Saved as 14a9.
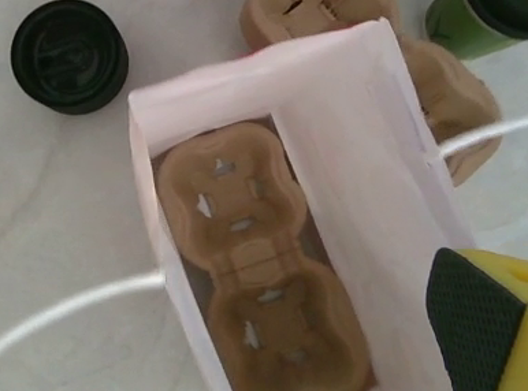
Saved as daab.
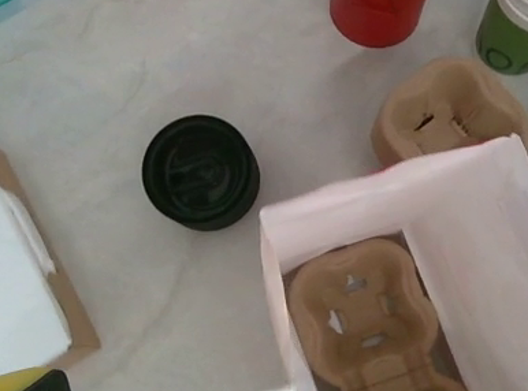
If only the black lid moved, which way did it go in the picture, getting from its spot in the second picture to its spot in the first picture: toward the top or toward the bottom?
toward the top
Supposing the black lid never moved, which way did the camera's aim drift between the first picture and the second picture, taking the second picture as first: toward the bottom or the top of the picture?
the bottom
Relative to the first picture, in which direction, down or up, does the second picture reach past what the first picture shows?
up
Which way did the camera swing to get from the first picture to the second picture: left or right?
left
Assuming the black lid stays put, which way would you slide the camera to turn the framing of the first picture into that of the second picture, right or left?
left
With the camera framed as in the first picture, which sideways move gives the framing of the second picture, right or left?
left
